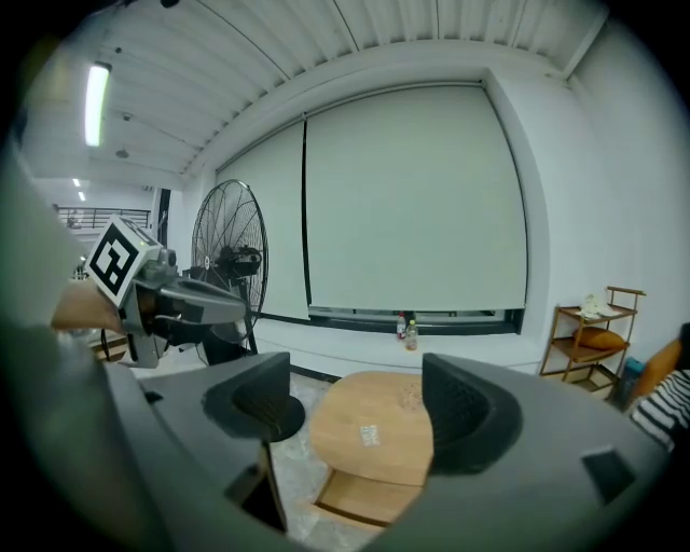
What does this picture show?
A wide-angle view from a gripper shows a room with a wooden table, a large black fan, covered windows, a wooden shelf cart and another gripper bearing a black-and-white marker.
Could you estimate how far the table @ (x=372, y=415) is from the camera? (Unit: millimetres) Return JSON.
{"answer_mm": 492}
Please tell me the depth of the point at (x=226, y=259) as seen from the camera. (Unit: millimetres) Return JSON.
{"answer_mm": 696}
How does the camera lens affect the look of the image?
The image has strong fisheye distortion, with dark, rounded corners.
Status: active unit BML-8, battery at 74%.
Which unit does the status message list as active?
The active unit is BML-8.
